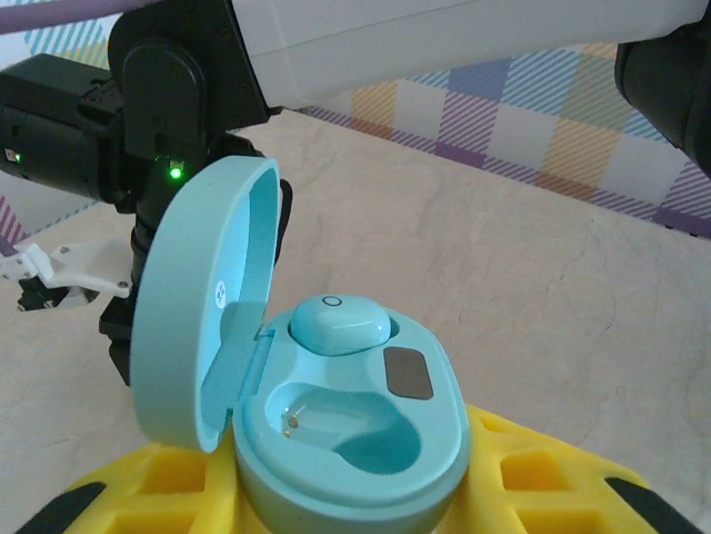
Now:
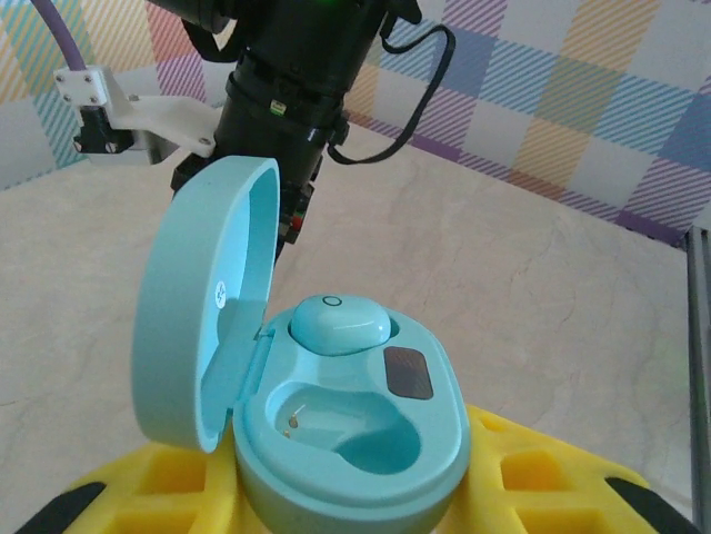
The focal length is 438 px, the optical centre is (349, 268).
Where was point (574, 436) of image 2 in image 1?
[625, 454]
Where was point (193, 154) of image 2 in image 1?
hidden
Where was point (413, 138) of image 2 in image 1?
[436, 147]
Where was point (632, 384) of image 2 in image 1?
[684, 395]
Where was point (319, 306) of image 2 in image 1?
moved
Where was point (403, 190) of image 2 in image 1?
[430, 202]
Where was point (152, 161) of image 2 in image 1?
hidden
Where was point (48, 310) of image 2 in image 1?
[92, 346]
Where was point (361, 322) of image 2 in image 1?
moved
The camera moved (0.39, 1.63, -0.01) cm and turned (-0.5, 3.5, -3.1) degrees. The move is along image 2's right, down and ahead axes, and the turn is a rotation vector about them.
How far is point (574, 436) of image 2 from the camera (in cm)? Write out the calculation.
In image 1: (625, 454)
Lens distortion: small
Without the rotation = (625, 454) rotated by (0.5, -3.5, 3.1) degrees = (578, 457)
Shift in y = 457 - 436 = 21 px
Pixels from centre = 457 - 268 = 189 px
Depth = (focal length · move down - pixels from centre · move ahead) / shift = (438 · 1.63 - 189 · (-0.01)) / 21 = (713.94 - (-1.89)) / 21 = 715.83 / 21 = 34.1 cm
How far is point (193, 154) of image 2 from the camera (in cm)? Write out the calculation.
In image 1: hidden, so can't triangulate
Estimated depth ≈ 22.1 cm
